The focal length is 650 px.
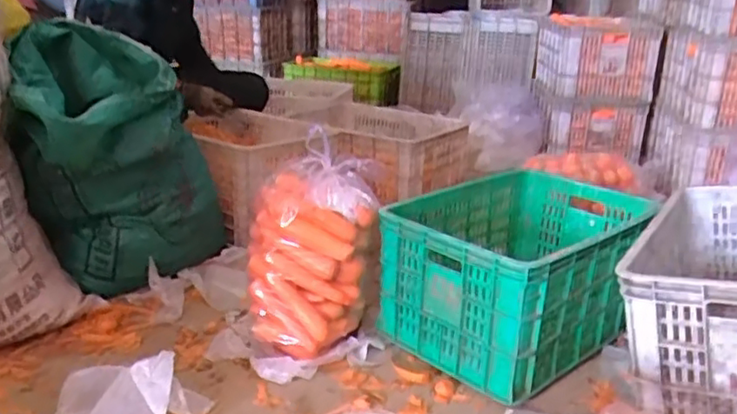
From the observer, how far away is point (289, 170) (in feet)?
4.118

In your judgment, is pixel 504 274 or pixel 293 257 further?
pixel 293 257

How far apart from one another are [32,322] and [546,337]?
938mm

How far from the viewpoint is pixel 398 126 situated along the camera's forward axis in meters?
2.353

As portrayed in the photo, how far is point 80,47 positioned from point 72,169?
0.335 m

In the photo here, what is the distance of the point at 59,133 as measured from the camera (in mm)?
1184

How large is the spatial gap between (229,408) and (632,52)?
1936mm

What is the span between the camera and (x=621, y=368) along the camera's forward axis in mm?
1194

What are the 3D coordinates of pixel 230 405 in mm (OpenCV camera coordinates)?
(-225, 324, 1067)

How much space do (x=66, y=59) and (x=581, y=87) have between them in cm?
173.0

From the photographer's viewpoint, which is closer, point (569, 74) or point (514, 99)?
point (569, 74)

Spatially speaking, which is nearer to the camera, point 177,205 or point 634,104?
point 177,205

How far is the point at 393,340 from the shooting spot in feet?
4.108

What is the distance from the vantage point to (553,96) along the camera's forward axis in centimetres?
246.5

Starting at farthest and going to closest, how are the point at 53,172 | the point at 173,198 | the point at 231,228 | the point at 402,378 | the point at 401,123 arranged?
the point at 401,123 > the point at 231,228 > the point at 173,198 > the point at 53,172 > the point at 402,378

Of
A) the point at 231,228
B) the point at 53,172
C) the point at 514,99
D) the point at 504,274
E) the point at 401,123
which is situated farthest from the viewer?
the point at 514,99

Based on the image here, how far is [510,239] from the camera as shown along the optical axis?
60.65 inches

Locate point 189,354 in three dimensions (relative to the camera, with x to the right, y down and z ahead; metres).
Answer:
(-0.334, 0.275, 1.221)

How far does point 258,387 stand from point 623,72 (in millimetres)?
1837

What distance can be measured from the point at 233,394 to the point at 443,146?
1.038 m

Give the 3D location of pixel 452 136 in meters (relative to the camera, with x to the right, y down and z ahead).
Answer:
(0.246, -0.206, 1.912)

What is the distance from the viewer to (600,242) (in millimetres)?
1138

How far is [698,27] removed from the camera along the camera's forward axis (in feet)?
6.742
